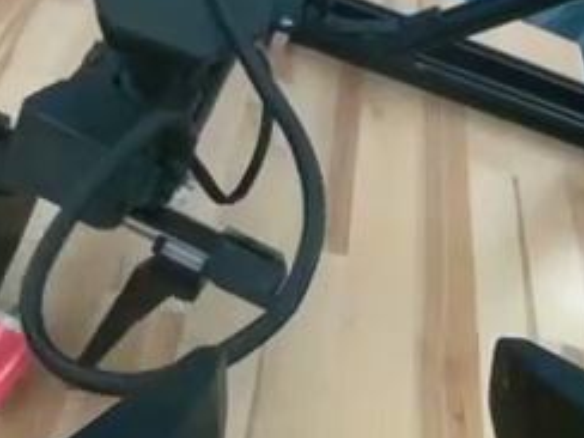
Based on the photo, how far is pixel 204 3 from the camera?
0.836 feet

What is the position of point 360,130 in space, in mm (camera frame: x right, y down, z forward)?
(52, -66, 587)

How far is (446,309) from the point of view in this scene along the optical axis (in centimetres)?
48.9

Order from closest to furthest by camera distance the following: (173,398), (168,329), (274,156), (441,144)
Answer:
(173,398)
(168,329)
(274,156)
(441,144)

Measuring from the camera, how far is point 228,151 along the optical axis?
1.713ft

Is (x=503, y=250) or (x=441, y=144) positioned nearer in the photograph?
(x=503, y=250)

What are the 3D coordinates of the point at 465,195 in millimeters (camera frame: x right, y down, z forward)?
(129, -17, 576)

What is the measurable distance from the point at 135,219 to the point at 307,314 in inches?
5.71

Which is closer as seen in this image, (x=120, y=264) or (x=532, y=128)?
(x=120, y=264)

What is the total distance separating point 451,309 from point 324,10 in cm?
28.2

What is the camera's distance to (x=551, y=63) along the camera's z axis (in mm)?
747

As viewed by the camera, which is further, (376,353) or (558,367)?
(376,353)

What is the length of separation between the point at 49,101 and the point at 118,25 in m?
0.051

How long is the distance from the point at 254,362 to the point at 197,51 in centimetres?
20.7

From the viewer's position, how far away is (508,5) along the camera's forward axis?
23.55 inches

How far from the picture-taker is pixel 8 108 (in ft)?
1.588

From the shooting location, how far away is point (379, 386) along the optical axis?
431 mm

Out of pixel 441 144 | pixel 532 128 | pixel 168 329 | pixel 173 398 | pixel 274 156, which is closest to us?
pixel 173 398

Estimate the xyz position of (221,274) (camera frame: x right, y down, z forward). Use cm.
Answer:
(-3.0, 2.3, 32.6)

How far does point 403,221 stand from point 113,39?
12.29 inches

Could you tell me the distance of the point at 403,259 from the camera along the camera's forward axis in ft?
1.667

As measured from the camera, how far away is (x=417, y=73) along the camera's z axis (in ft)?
2.120

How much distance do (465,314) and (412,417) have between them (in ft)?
0.308
